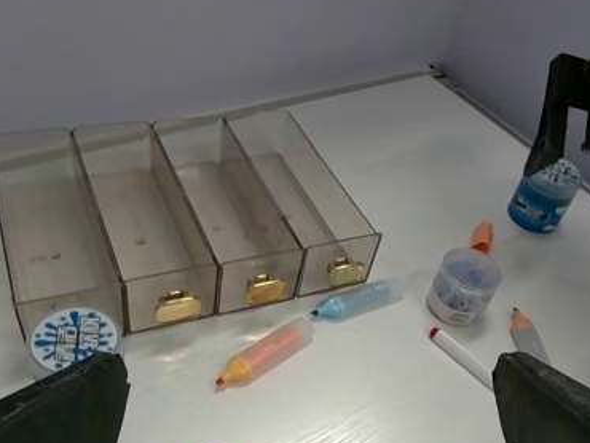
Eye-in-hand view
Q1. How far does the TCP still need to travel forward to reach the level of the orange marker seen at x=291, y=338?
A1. Approximately 24 centimetres.

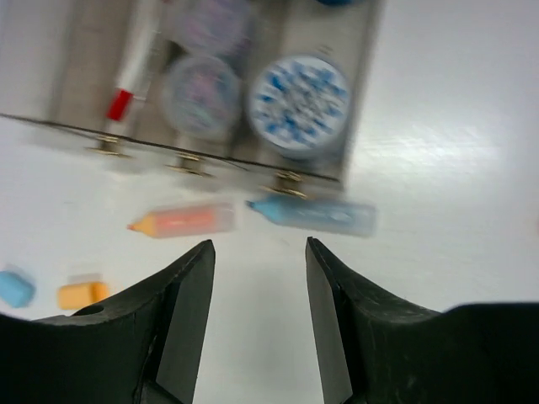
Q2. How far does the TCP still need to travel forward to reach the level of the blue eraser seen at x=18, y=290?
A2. Approximately 6 centimetres.

